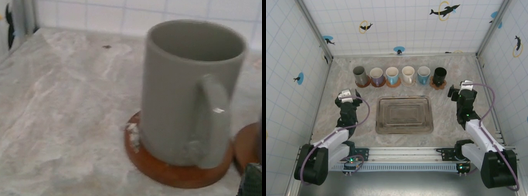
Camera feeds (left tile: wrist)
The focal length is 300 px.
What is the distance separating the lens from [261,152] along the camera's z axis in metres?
0.301

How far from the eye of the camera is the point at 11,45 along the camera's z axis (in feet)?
1.859

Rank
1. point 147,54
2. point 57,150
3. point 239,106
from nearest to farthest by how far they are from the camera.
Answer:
point 147,54, point 57,150, point 239,106

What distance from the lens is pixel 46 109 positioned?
0.367 m

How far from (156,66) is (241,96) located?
0.207 meters

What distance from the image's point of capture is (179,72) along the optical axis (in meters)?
0.234

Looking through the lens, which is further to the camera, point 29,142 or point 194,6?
point 194,6

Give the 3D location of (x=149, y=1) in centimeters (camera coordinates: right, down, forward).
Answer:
(3.3, -17.3, 54.0)

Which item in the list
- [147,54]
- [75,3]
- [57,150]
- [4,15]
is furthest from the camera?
[75,3]

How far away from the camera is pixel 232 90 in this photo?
0.256m

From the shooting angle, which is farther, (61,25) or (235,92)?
(61,25)

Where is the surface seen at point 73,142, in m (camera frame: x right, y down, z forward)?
(-0.062, 0.048, 0.328)

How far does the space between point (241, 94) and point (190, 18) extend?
19.0cm

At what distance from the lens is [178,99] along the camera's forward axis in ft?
0.810

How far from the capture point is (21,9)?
55.4cm

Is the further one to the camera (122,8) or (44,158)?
(122,8)

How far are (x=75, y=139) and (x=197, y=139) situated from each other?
0.132 meters

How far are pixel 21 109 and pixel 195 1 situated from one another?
34.5 centimetres

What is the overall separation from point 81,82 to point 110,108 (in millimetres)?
68

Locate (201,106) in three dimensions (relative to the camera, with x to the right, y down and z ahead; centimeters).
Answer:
(5.3, 0.6, 24.4)

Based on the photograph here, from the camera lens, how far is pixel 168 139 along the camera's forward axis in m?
0.276

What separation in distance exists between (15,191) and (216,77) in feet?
0.660

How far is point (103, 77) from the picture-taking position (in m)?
0.432
